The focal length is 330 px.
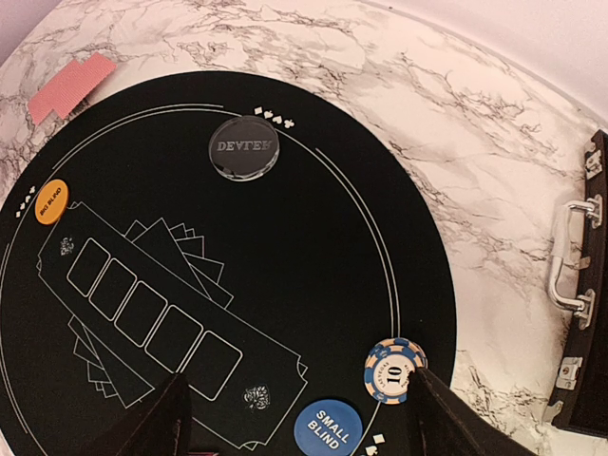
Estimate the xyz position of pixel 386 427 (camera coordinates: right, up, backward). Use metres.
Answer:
(0.065, -0.146, -0.200)

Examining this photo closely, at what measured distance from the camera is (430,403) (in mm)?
75

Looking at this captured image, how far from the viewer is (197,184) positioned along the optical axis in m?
0.267

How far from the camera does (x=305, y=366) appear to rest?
0.718 feet

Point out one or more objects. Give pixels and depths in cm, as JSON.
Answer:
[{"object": "dark Dealer button", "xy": [245, 146], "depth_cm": 26.8}, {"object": "blue Small Blind button", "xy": [328, 426], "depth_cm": 20.1}]

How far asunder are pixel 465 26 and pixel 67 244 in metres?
0.505

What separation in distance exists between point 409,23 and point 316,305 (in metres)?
0.334

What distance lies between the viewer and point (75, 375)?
221mm

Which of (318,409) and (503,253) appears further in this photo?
(503,253)

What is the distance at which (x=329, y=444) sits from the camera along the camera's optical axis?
19.7cm

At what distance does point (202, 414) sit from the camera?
21.0cm

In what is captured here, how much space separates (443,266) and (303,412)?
150 mm

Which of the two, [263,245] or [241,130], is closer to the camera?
[263,245]

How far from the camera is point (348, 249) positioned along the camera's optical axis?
24.3 centimetres

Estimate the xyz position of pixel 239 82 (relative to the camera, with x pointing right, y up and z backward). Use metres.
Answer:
(-0.056, 0.142, -0.300)

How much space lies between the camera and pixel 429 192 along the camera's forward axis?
25.7 cm

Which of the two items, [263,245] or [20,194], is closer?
[263,245]

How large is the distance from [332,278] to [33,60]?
56.1 centimetres
